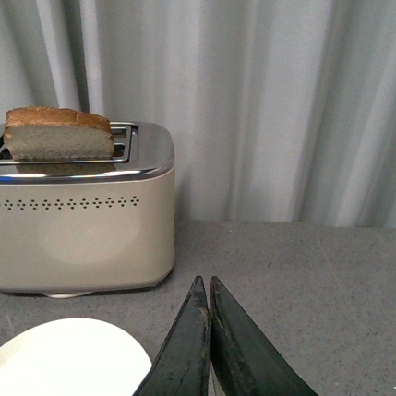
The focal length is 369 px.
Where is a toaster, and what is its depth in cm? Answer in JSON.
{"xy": [70, 212], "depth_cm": 39.4}
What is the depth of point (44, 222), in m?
0.399
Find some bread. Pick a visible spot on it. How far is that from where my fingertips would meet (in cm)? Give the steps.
Where the fingertips would meet: at (195, 286), depth ≈ 10.0 cm
Bread: at (58, 134), depth ≈ 34.3 cm
Forward = object depth - fingertip depth = 34.3 - 10.0 = 24.3 cm
Right of the fingertips ≈ -10.9 cm
Down from the fingertips ≈ -8.8 cm
Distance = √(forward² + right² + down²) = √(24.3² + (-10.9)² + (-8.8)²) = 28.0 cm
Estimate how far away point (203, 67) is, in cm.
50.4
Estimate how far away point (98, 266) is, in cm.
43.8
